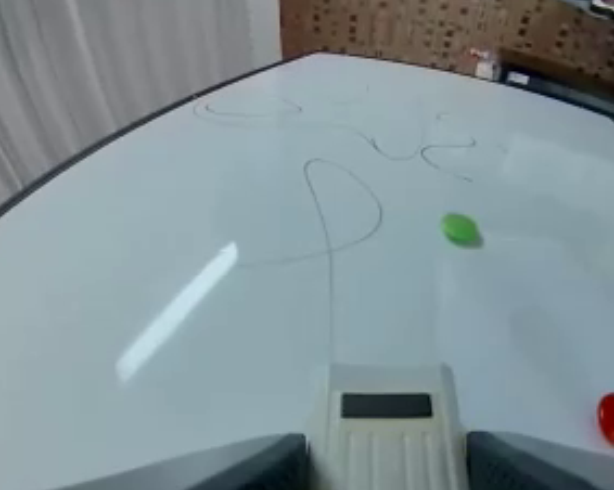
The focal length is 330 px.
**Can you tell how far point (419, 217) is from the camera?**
It's roughly 26.9 centimetres from the lens.

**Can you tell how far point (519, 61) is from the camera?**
It's roughly 150.1 centimetres from the lens.

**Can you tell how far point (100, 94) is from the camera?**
It's roughly 159.2 centimetres from the lens.

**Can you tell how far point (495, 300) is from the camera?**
It's roughly 19.5 centimetres from the lens.

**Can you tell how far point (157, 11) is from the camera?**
It's roughly 171.7 centimetres from the lens.

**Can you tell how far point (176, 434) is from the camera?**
It's roughly 14.9 centimetres from the lens.

